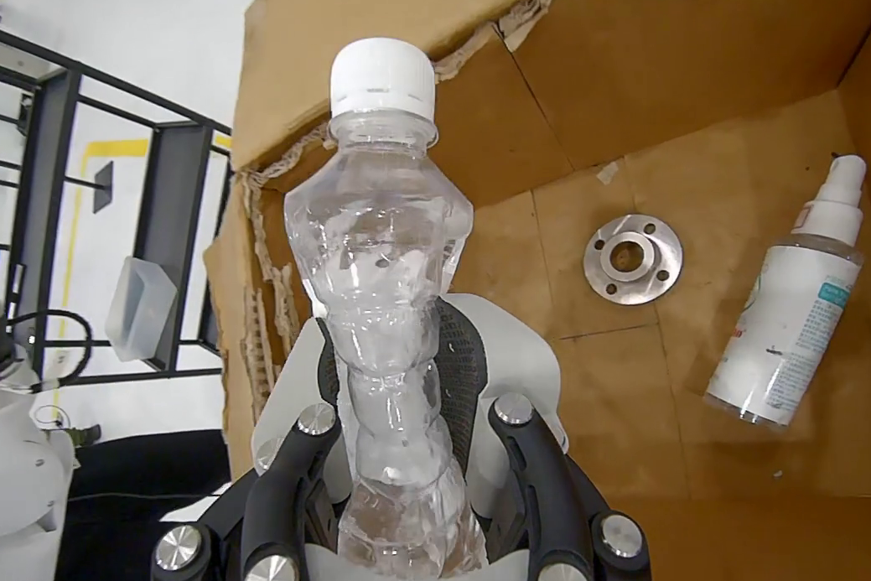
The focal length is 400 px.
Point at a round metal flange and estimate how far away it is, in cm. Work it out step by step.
Location: (632, 262)
Edge pixels: (583, 259), (681, 259)
Apparent span = 681 - 583 = 98 px
True span ≈ 5.8 cm
Depth = focal length · true span / apparent span = 400 · 5.8 / 98 = 23.7 cm
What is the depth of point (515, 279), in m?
0.299
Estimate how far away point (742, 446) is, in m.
0.222
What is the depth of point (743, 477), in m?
0.221
